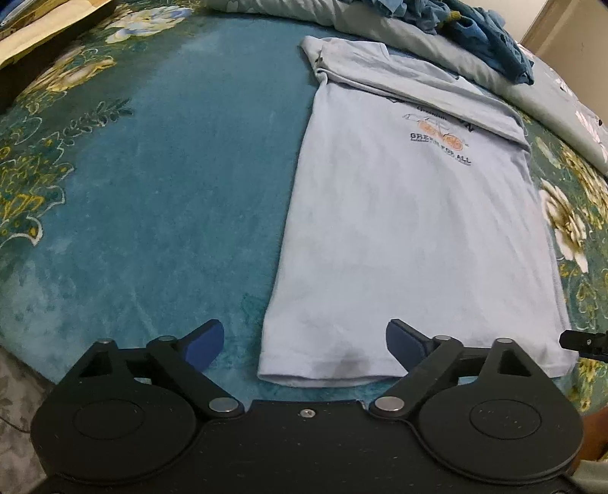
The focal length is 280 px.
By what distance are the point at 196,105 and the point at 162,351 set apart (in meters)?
0.273

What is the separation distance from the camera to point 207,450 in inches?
1.72

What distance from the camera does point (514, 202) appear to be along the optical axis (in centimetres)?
28.7

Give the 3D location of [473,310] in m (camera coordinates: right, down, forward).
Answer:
(0.140, 0.048, 0.209)

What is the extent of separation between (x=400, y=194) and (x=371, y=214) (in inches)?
1.61

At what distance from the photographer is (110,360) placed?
71 millimetres

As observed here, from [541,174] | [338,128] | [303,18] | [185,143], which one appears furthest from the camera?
[303,18]

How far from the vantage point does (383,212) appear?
23.4 cm

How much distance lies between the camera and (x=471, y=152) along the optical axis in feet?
1.008

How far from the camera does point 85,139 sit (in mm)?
218

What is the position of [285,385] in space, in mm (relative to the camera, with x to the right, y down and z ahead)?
(-15, 84, 168)

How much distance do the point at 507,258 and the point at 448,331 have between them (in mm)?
122

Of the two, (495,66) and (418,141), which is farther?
(495,66)

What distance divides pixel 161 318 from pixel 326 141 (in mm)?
211

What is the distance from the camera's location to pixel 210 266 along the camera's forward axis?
0.628 ft

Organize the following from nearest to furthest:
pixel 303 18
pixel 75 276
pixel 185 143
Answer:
pixel 75 276, pixel 185 143, pixel 303 18

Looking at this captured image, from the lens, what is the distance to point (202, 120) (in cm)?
25.2

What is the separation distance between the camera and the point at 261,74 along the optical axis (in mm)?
305

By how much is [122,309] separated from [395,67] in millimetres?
452

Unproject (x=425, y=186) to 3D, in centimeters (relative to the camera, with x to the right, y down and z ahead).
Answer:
(11.4, -6.6, 25.7)

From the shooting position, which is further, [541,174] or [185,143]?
[541,174]

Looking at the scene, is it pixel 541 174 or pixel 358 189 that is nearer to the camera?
pixel 358 189

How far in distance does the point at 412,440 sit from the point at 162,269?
187mm
